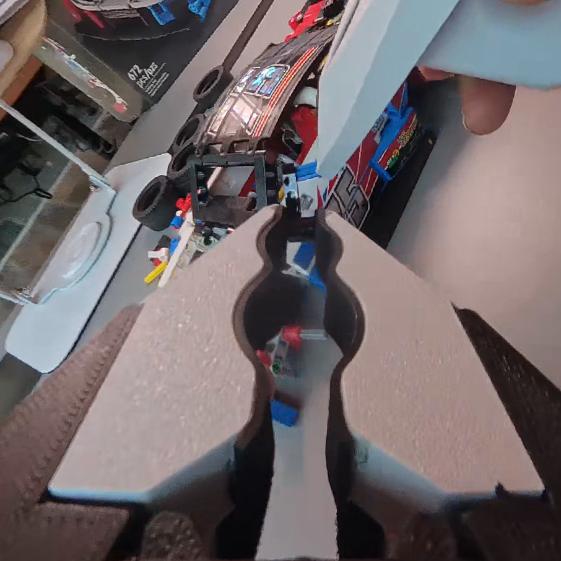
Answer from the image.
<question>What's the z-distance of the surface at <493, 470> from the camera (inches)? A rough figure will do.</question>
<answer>3 in</answer>
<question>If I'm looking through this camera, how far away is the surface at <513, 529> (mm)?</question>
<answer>61 mm</answer>
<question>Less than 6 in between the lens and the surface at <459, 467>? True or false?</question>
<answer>true</answer>
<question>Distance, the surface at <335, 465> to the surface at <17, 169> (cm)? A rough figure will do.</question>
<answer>194 cm</answer>
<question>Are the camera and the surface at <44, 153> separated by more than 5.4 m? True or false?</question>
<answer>false</answer>
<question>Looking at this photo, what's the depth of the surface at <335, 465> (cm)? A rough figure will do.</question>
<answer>8 cm</answer>
